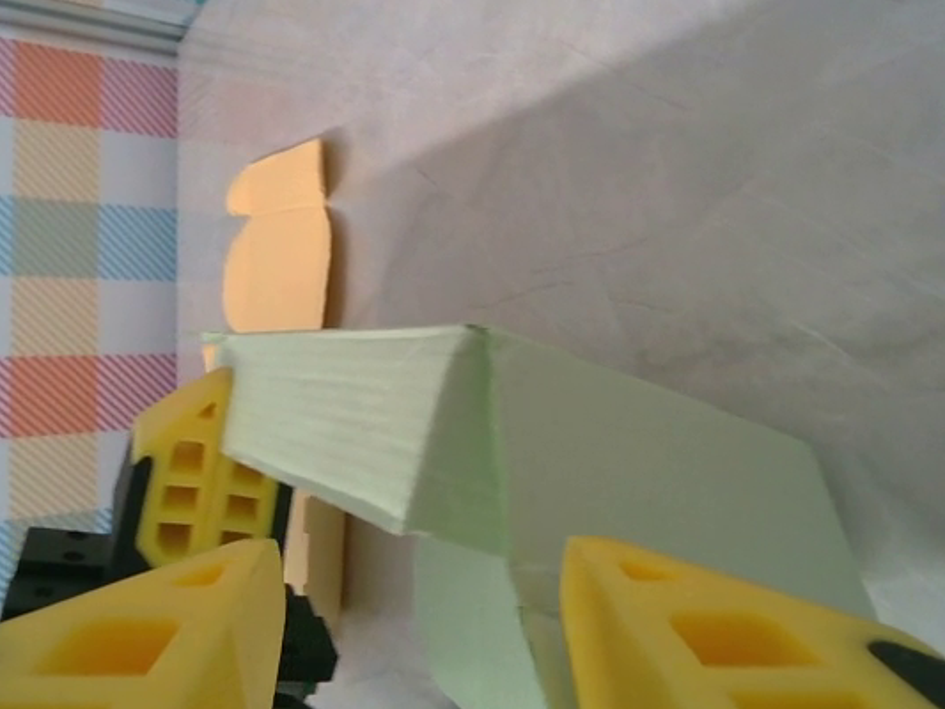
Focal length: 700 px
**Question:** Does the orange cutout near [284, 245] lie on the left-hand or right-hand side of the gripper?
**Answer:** left

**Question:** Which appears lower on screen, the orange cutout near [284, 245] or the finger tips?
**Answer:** the finger tips

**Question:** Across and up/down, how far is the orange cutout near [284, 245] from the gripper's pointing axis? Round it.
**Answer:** left: 9 centimeters; down: 10 centimeters

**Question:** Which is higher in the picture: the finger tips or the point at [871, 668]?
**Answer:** the finger tips

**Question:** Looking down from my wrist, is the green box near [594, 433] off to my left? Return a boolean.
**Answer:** false

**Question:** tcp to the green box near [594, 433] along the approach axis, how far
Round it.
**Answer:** approximately 4 centimeters

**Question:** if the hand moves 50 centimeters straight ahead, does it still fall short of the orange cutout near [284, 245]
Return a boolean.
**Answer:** false

